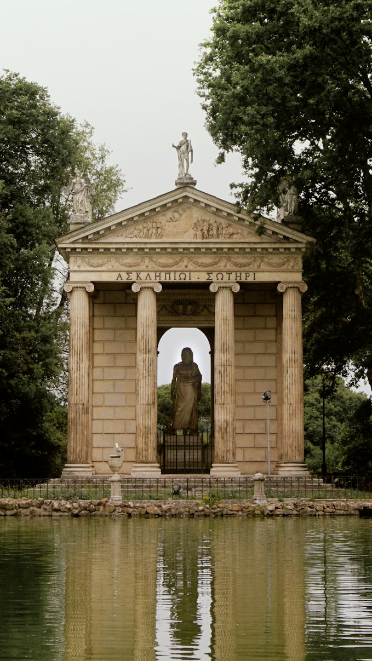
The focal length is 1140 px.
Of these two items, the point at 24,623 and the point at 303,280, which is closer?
the point at 24,623

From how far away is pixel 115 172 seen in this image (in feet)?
244

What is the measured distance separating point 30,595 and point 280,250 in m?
39.0

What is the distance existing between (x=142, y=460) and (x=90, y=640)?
134 feet

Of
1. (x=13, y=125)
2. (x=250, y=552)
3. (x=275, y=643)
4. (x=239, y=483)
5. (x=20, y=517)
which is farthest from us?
(x=13, y=125)

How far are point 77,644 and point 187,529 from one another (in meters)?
20.0

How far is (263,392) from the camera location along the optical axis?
5641 cm

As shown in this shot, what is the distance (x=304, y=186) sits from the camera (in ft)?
171

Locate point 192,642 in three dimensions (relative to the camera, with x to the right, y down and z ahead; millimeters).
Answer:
(67, 3193, 11644)

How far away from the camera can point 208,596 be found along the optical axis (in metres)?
15.3

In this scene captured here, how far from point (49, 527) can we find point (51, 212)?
35.4m

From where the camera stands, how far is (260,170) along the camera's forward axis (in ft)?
156

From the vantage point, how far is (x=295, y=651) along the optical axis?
1106 centimetres

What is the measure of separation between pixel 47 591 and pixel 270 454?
40374 mm

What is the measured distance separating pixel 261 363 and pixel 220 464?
688 cm

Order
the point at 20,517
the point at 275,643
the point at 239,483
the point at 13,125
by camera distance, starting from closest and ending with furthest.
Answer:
the point at 275,643, the point at 20,517, the point at 239,483, the point at 13,125

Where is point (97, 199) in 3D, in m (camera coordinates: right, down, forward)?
(-5.55, -8.27, 72.17)

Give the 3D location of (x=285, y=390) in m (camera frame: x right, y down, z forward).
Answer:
(4.66, 2.82, 53.44)

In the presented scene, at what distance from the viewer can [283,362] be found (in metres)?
53.6

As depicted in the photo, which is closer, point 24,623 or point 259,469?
point 24,623

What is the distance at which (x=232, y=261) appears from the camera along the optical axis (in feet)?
176

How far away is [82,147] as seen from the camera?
73379 millimetres

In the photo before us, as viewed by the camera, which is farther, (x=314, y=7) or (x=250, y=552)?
(x=314, y=7)
